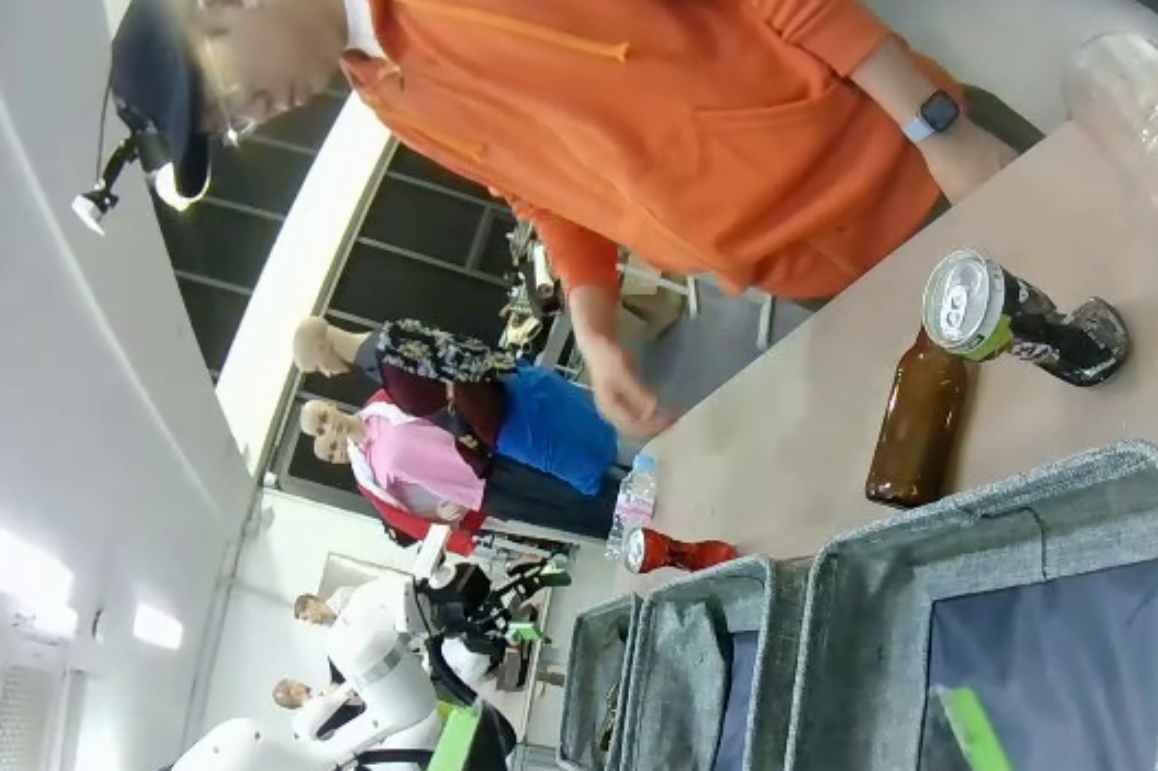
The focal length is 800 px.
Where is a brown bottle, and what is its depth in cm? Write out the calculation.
Location: (915, 440)
Edges: (887, 412), (957, 431)
Apparent span = sqrt((957 - 887)^2 + (431 - 412)^2) = 73 px
Actual span: about 5.4 cm
Distance from the camera = focal length * actual span / apparent span = 800 * 5.4 / 73 = 59.2 cm
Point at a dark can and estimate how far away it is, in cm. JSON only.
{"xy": [983, 313], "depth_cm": 38.8}
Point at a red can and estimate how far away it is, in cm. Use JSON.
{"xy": [651, 550], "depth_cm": 85.2}
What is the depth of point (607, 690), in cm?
107.7
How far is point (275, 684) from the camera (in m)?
5.16
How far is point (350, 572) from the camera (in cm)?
570.4
